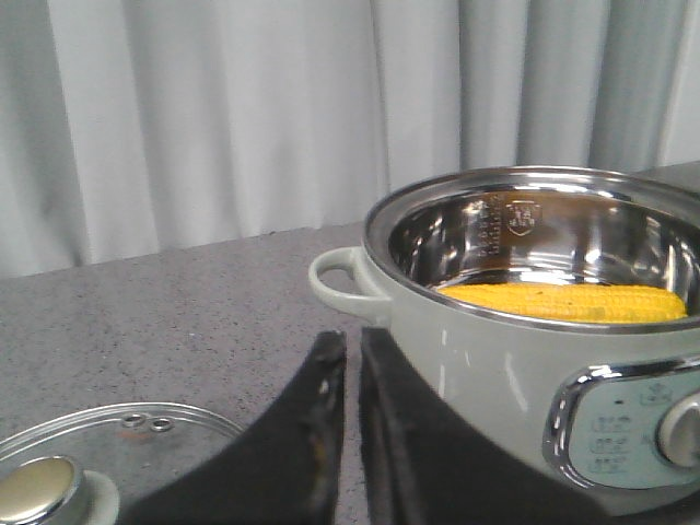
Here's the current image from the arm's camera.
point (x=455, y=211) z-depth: 434mm
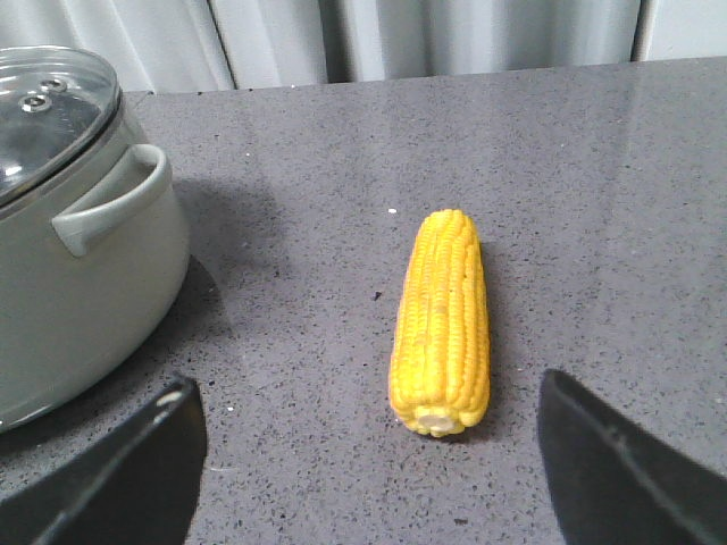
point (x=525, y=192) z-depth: 448mm
